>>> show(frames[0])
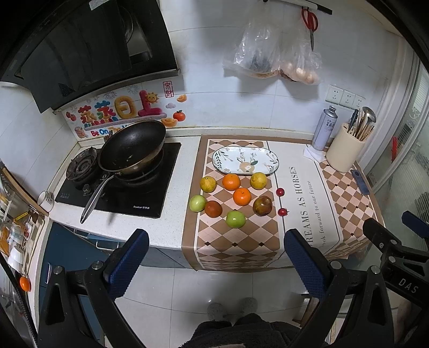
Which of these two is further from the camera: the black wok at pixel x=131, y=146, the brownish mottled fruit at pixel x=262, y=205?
black wok
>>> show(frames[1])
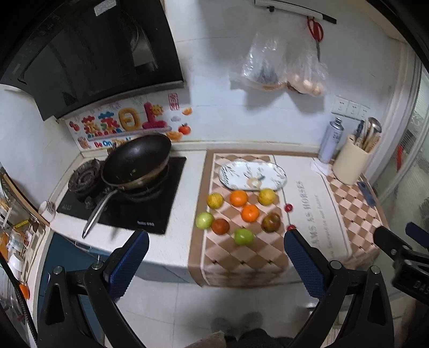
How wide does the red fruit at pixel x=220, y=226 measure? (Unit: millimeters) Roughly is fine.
58
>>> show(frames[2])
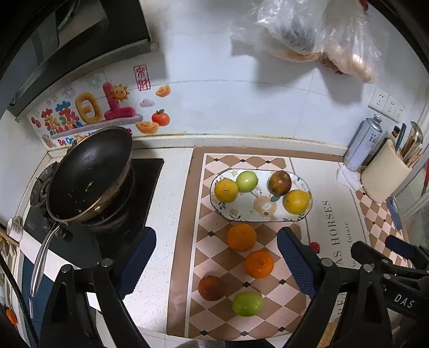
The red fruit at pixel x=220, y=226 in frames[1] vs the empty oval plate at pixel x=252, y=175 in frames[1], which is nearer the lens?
red fruit
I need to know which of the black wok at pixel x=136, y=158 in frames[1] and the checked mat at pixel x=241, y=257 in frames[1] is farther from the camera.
black wok
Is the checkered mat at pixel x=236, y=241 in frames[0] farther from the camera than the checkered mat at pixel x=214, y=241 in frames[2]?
yes
